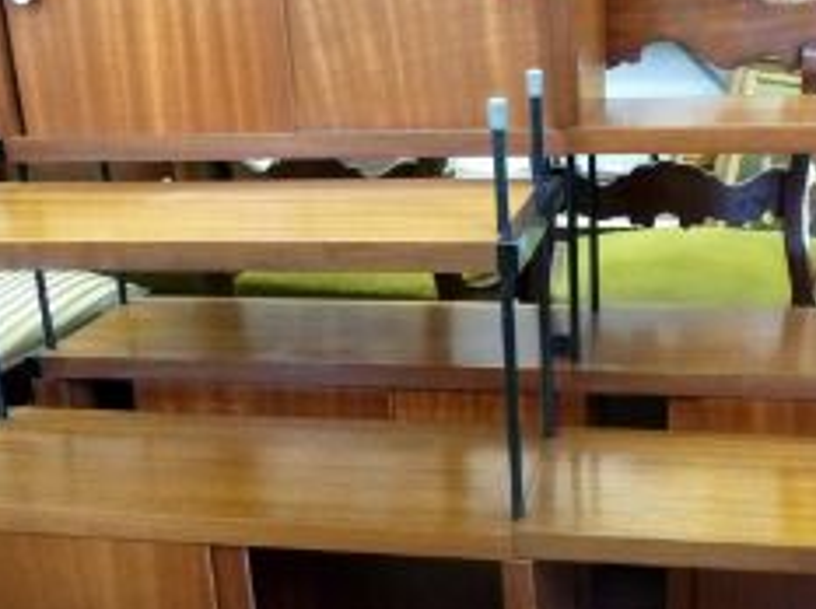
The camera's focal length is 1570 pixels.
> Work out which of the wooden shelf @ 632,351 and the black metal upright rod @ 506,302 is closer to the camera.
A. the black metal upright rod
B. the wooden shelf
A
> Depth of the surface at 737,593 from the viewer?
A. 451 centimeters
B. 47 centimeters
C. 212 centimeters
D. 99 centimeters
C
> How much is the distance from the wooden shelf @ 632,351 to the black metal upright rod @ 506,302?
A. 102 centimeters
B. 71 centimeters
C. 49 centimeters
C
> does the surface at 604,540 exceed 130 centimeters in distance from the camera
A. No
B. Yes
B
